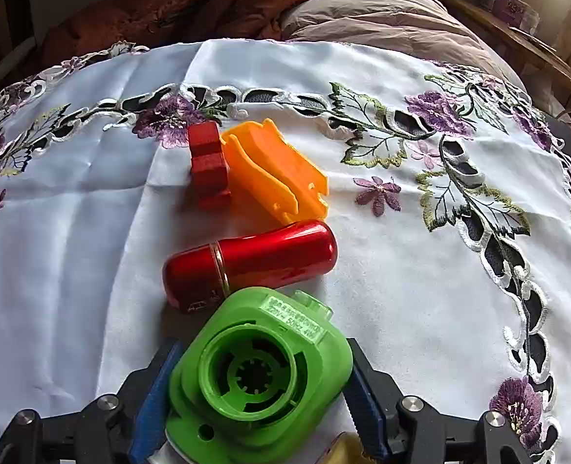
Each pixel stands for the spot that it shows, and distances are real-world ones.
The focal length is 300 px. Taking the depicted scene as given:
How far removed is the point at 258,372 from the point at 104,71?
1.035ft

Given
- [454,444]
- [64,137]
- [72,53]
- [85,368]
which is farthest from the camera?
[72,53]

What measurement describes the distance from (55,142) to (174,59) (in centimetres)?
13.4

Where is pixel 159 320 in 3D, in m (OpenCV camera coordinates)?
(-0.054, 0.037, 0.117)

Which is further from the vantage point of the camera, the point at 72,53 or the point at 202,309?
the point at 72,53

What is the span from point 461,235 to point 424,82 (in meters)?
0.171

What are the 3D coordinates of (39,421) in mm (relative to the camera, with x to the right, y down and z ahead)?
(-68, 51, 49)

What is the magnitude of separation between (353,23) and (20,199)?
44.2cm

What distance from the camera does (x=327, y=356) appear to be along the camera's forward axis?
3.36 inches

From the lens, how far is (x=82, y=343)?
10.6cm

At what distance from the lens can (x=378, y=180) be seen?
0.541ft

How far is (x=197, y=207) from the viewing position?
0.150 metres

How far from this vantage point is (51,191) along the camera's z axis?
0.493ft

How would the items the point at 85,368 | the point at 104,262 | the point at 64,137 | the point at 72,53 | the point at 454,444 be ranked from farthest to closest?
1. the point at 72,53
2. the point at 64,137
3. the point at 104,262
4. the point at 85,368
5. the point at 454,444

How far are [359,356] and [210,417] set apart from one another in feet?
0.180

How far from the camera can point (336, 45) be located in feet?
0.872

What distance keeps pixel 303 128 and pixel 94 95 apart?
19.2cm

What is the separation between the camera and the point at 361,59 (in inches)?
9.90

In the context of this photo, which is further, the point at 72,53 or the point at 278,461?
the point at 72,53

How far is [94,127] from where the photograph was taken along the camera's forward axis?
0.602ft

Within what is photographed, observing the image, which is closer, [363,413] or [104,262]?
[363,413]

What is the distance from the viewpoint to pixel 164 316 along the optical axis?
118 millimetres

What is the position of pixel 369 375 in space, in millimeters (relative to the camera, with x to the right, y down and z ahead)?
(28, 45, 87)
